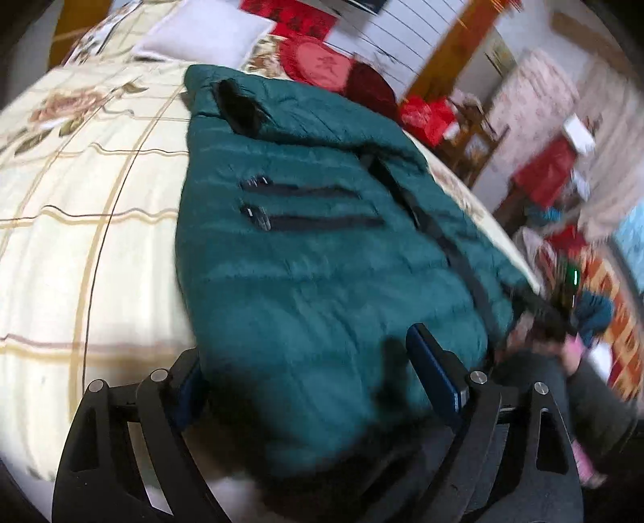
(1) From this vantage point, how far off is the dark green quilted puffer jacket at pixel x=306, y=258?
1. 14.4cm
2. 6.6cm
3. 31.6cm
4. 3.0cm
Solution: 1
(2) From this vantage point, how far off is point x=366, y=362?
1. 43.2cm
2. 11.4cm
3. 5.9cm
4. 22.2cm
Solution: 2
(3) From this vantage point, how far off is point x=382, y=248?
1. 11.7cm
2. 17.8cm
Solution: 2
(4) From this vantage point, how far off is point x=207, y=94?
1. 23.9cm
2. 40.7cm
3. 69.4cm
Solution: 1
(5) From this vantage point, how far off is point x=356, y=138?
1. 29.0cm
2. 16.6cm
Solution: 1
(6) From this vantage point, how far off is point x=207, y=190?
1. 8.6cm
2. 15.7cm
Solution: 2
